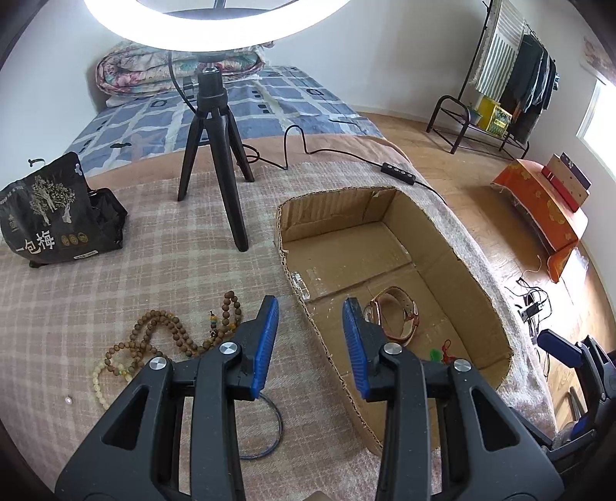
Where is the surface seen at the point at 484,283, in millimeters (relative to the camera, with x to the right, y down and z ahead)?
(269, 61, 287)

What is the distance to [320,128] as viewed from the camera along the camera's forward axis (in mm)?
538

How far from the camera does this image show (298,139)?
1.491ft

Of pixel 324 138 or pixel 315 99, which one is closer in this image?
pixel 324 138

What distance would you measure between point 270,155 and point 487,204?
4.292ft

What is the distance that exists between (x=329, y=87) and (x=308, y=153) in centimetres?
132.1

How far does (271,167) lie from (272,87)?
614mm

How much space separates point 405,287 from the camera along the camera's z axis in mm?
261

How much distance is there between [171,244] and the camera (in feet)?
0.850

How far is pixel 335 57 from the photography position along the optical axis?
3.926ft

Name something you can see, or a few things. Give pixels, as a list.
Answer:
- dark bangle [275, 428]

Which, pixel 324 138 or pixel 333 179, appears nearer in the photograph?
pixel 333 179

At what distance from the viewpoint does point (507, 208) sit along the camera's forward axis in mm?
1129

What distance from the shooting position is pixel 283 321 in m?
0.224

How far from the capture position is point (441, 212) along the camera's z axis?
1.218 feet

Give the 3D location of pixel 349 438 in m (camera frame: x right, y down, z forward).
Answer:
(0.036, 0.175, 0.157)

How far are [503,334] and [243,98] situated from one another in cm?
84.3

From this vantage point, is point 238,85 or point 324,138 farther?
point 238,85
